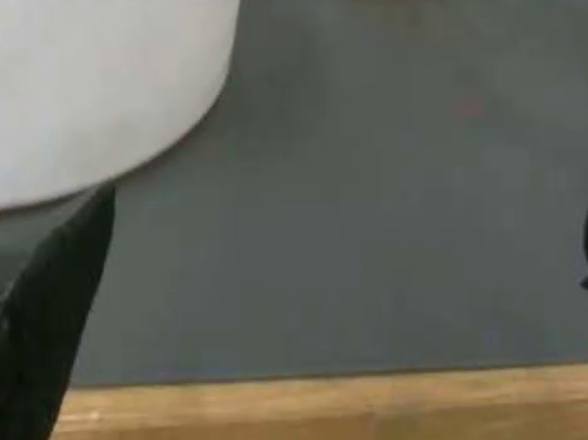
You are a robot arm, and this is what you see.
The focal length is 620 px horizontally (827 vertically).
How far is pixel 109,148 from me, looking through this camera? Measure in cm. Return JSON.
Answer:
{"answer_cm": 20.0}
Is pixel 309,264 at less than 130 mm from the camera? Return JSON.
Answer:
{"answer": false}
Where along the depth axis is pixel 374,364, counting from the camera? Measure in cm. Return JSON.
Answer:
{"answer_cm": 17.4}
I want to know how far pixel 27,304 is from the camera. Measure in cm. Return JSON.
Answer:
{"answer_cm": 9.3}
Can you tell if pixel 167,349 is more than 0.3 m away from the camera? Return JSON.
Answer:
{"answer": false}
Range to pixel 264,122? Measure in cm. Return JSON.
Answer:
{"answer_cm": 25.1}
